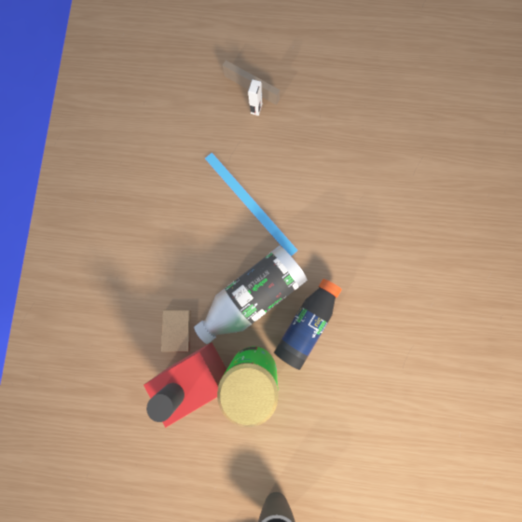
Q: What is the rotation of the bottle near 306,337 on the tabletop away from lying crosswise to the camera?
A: roughly 58 deg
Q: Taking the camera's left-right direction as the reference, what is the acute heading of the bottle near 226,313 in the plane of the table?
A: roughly 38 deg
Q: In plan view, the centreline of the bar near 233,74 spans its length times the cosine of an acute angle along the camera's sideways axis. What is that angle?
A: roughly 32 deg
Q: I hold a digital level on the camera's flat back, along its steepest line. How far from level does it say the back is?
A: roughly 7 deg
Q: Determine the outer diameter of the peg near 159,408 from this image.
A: roughly 1 in
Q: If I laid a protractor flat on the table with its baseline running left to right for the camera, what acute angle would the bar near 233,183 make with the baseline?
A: roughly 50 deg
